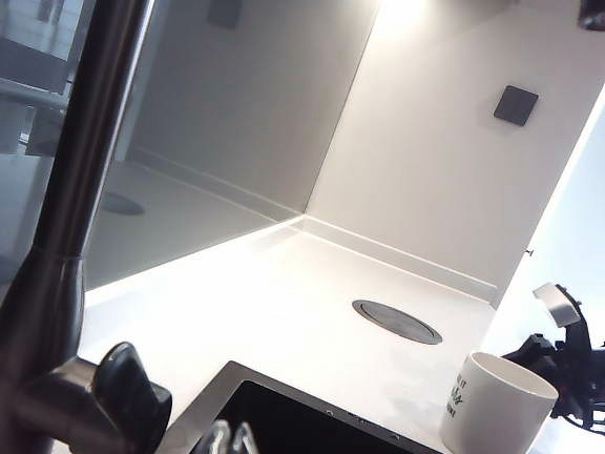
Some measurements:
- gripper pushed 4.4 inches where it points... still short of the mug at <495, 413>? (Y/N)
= Y
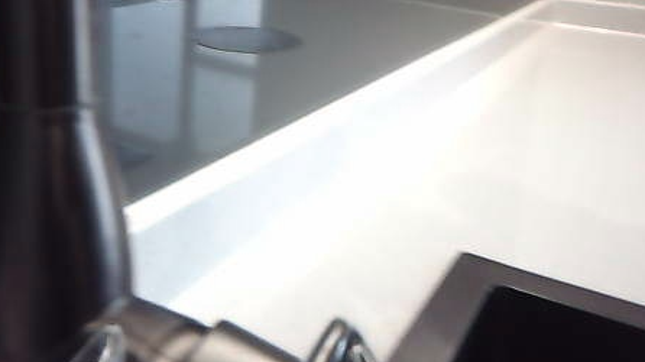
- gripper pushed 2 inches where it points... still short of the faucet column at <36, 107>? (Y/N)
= Y
